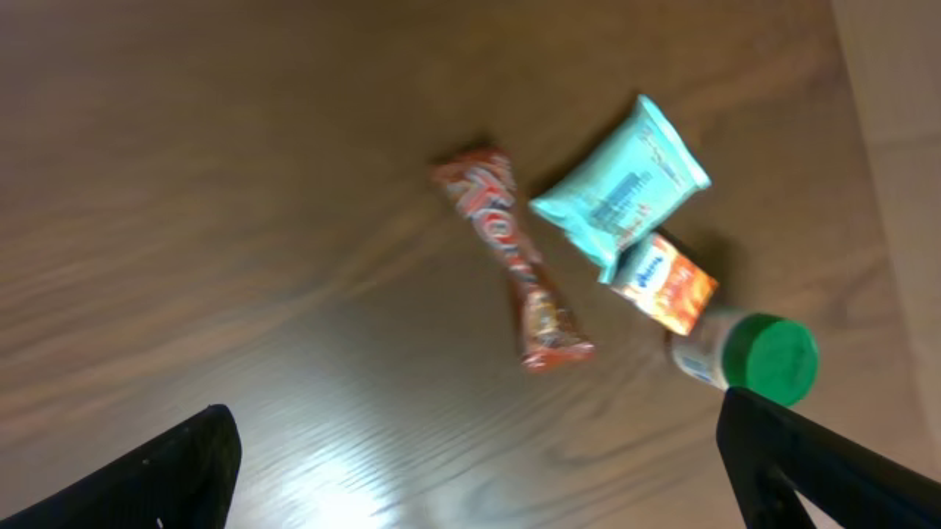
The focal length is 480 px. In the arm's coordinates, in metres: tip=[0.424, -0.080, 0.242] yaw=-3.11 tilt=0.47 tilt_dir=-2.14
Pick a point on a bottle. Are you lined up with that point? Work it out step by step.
Bottle: at (746, 350)
Where the gripper would land: (369, 294)
Offset right in the image ≈ 0.253 m
Offset up in the image ≈ -0.038 m
Image right, in the arm's axes = (cos(yaw), sin(yaw)) = (cos(-3.11), sin(-3.11)) = (-1.000, -0.032)
Image up, in the arm's axes = (-sin(yaw), cos(yaw)) = (0.032, -1.000)
Move = offset right × image right + offset up × image up = 0.253 × (-1.000, -0.032) + (-0.038) × (0.032, -1.000) = (-0.254, 0.030) m
New position = tip + move = (0.424, -0.080) + (-0.254, 0.030) = (0.170, -0.050) m
Length of the move = √((-0.254)² + 0.030²) = 0.256 m
Lined up (within 0.02 m)? 0.256 ≥ 0.02, so no
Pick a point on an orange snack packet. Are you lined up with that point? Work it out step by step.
Orange snack packet: at (662, 281)
Where the gripper would land: (369, 294)
Offset right in the image ≈ 0.219 m
Offset up in the image ≈ 0.007 m
Image right, in the arm's axes = (cos(yaw), sin(yaw)) = (cos(-3.11), sin(-3.11)) = (-1.000, -0.032)
Image up, in the arm's axes = (-sin(yaw), cos(yaw)) = (0.032, -1.000)
Move = offset right × image right + offset up × image up = 0.219 × (-1.000, -0.032) + 0.007 × (0.032, -1.000) = (-0.219, -0.014) m
New position = tip + move = (0.424, -0.080) + (-0.219, -0.014) = (0.205, -0.094) m
Length of the move = √((-0.219)² + (-0.014)²) = 0.219 m
Lined up (within 0.02 m)? 0.219 ≥ 0.02, so no
